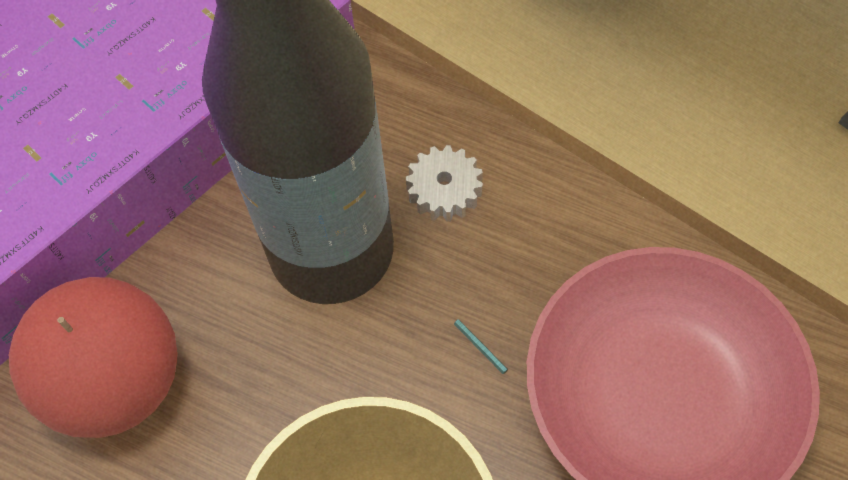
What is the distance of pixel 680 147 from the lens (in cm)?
48.4

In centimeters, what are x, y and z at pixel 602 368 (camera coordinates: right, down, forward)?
(7.9, 5.7, 44.6)

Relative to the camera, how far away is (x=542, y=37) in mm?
516

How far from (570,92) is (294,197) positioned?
181 mm

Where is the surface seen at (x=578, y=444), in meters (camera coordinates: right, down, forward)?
(0.065, 0.085, 0.424)

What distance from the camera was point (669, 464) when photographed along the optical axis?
0.43 metres

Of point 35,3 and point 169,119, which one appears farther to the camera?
point 35,3

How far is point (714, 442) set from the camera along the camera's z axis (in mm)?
430

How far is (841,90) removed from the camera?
0.49 metres

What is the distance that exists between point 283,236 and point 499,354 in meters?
0.11

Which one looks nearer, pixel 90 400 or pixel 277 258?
pixel 90 400

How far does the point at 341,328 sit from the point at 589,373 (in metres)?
0.11

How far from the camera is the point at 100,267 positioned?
0.47m

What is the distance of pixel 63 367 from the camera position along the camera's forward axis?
39.5 centimetres

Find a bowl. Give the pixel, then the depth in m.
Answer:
(671, 372), 0.444 m

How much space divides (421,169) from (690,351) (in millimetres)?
151

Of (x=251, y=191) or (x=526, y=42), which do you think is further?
(x=526, y=42)

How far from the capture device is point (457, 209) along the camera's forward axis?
48.2 centimetres
